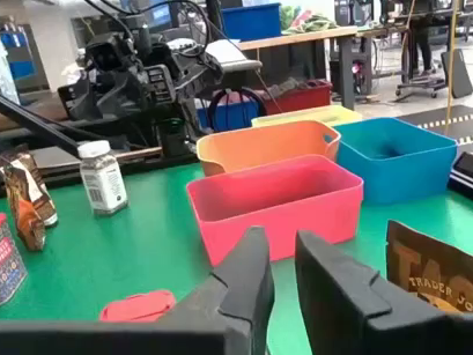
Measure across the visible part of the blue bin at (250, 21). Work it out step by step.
Real size: about 20.1 cm
Opposite edges: (250, 6), (254, 39)
Apparent size = sqrt((254 - 250)^2 + (39 - 6)^2) = 33 px
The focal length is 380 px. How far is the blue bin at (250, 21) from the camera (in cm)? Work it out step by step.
Distance = focal length * real size / apparent size = 380 * 20.1 / 33 = 231.5 cm
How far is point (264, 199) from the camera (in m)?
0.502
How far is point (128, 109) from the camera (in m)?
0.544
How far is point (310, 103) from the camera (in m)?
2.878
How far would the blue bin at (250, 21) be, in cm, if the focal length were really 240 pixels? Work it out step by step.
Distance = focal length * real size / apparent size = 240 * 20.1 / 33 = 146.2 cm
